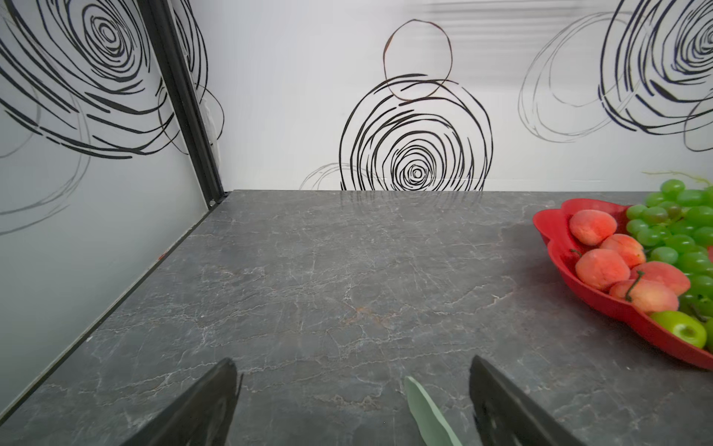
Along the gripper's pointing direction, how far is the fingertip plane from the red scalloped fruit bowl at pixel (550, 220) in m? 0.226 meters.
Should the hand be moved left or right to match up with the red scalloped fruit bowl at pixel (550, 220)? Right.
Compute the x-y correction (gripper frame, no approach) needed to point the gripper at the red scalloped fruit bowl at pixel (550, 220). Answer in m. 0.254 meters to the right / 0.052 meters down.
